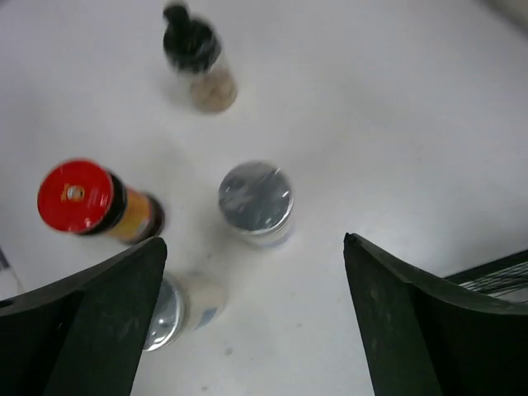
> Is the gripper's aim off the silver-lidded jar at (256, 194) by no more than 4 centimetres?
No.
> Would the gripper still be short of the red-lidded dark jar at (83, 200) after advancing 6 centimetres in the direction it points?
Yes.
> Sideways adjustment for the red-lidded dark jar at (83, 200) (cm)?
Left: 14.6 centimetres.
